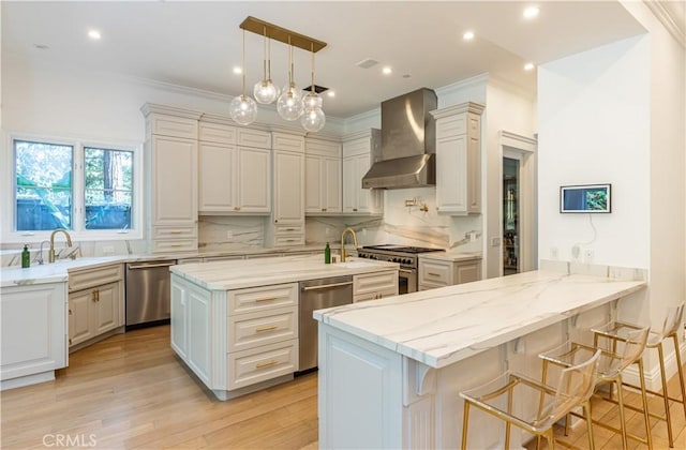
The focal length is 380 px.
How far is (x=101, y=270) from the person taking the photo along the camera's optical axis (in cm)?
383

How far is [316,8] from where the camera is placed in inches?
116

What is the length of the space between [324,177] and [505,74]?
9.37 feet

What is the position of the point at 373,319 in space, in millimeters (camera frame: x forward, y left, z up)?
(1652, -134, -418)

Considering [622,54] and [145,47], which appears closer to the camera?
[622,54]

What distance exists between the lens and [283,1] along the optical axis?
9.39 feet

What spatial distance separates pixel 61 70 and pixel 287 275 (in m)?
3.63

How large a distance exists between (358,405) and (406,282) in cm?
309

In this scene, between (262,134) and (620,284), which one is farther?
(262,134)

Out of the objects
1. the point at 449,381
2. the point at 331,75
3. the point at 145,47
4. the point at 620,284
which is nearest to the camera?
the point at 449,381

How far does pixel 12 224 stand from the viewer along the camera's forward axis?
12.8ft

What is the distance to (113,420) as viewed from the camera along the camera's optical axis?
7.75 ft

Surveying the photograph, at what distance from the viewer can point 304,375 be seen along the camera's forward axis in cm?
304

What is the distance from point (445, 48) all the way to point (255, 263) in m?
2.80

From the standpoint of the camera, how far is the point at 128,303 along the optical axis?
163 inches

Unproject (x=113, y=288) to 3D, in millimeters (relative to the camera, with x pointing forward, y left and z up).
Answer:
(4008, 2455, -681)

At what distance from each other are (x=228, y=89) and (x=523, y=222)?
429 centimetres

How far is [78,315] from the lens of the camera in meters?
3.54

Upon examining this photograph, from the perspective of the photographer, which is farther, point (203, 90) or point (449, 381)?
point (203, 90)

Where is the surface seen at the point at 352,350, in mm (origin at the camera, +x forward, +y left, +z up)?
(1629, -40, -547)

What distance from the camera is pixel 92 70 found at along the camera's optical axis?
4.24 metres

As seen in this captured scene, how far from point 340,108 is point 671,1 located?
13.1 ft

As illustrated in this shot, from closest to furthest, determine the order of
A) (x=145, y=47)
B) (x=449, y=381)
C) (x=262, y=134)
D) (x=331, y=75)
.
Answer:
(x=449, y=381) < (x=145, y=47) < (x=331, y=75) < (x=262, y=134)
